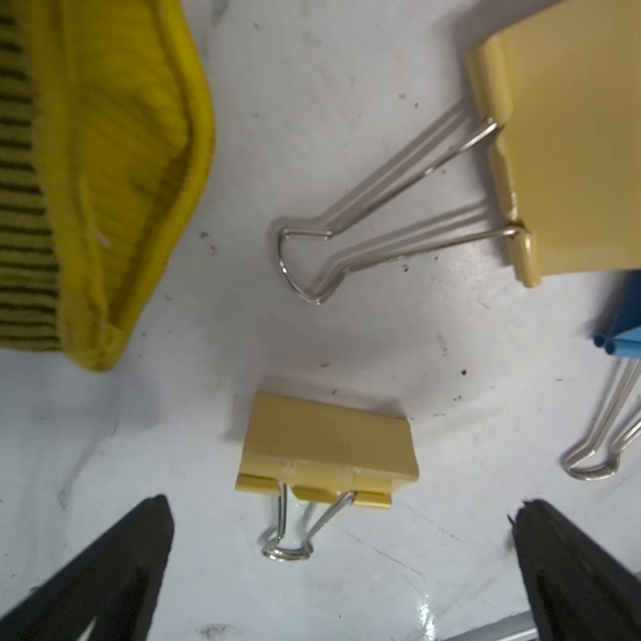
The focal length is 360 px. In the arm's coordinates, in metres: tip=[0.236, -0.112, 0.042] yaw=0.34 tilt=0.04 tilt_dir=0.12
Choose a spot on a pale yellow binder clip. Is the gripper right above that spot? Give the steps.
Pale yellow binder clip: at (333, 452)
Spot straight below the gripper: (348, 482)
Gap right in the image ~ -0.003 m
Gap up in the image ~ 0.009 m
Image right, in the arm's axes = (cos(yaw), sin(yaw)) = (cos(0.34), sin(0.34)) = (0.943, 0.333)
Image up, in the arm's axes = (-sin(yaw), cos(yaw)) = (-0.333, 0.943)
Move = gap right * image right + gap up * image up = -0.003 * (0.943, 0.333) + 0.009 * (-0.333, 0.943) = (-0.006, 0.007) m
Target = tip + move = (0.236, -0.112) + (-0.006, 0.007) = (0.230, -0.105) m
Length of the move = sqrt((-0.006)**2 + 0.007**2) = 0.009 m
Lined up (within 0.02 m)? 0.009 < 0.02, so yes
